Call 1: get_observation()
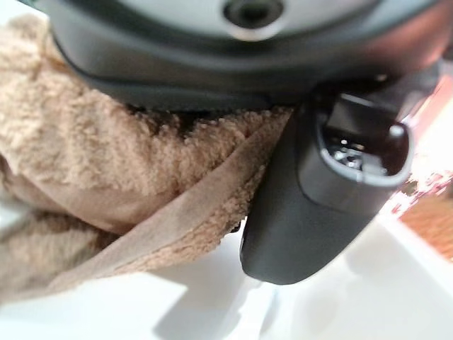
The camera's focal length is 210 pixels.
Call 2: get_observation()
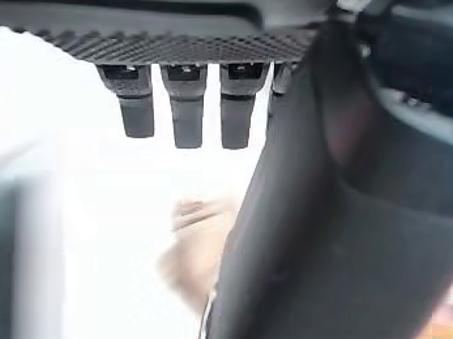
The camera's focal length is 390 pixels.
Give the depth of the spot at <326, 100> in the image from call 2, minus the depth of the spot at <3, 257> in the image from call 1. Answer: -22 millimetres.
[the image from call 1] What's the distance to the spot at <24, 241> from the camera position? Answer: Around 88 millimetres.
